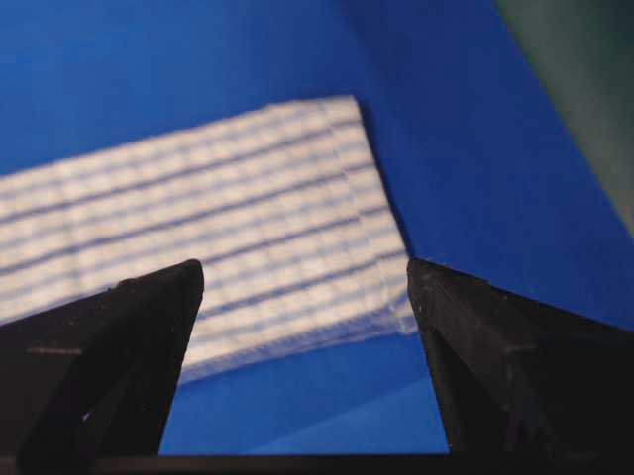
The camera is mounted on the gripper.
(1) Work out how far the point at (364,235) is from the camera's viewpoint. A rough figure will do. Spell it out.
Solution: Thirty-three centimetres.
(2) What's the z-distance of the point at (448,278) from the camera? A rough figure will do. Spell it out.
Solution: Thirteen centimetres.
(3) Estimate how far from the lens the point at (248,220) is. A rough figure will do. Spell it out.
Solution: Thirty-four centimetres.
(4) how far the point at (253,317) from the point at (364,235)
A rough figure will do. Spell it out.
Solution: Seven centimetres.
(5) Which is closer to the camera if you compare the point at (382,415) and the point at (622,142)?
Solution: The point at (382,415).
